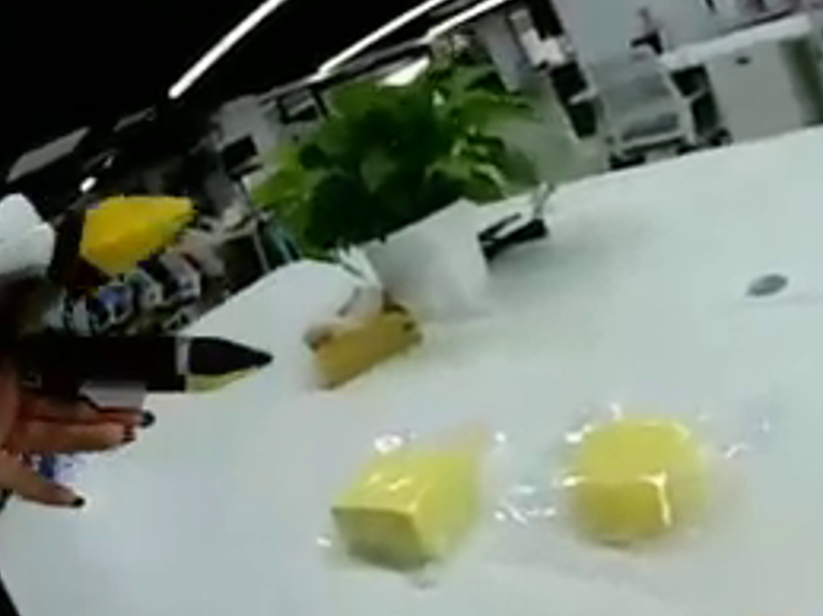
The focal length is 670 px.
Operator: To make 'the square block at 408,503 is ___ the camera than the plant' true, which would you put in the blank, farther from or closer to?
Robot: closer to
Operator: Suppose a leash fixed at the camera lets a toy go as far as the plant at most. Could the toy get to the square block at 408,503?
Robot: yes
